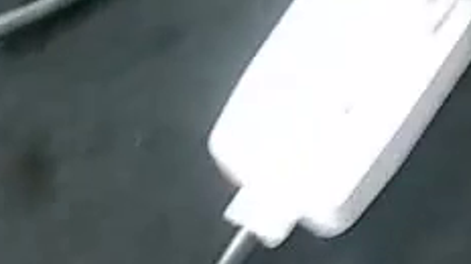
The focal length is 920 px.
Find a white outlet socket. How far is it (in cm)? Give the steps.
Pixel: (350, 90)
Edge pixels: (294, 0), (457, 79)
Size in pixels = √((457 - 294)² + (79 - 0)²) = 181 px
Real size ≈ 3.3 cm
Depth = focal length · real size / size in pixels = 920 · 3.3 / 181 = 16.8 cm
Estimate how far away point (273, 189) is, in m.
0.16
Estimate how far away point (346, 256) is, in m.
0.17
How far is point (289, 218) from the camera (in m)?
0.17
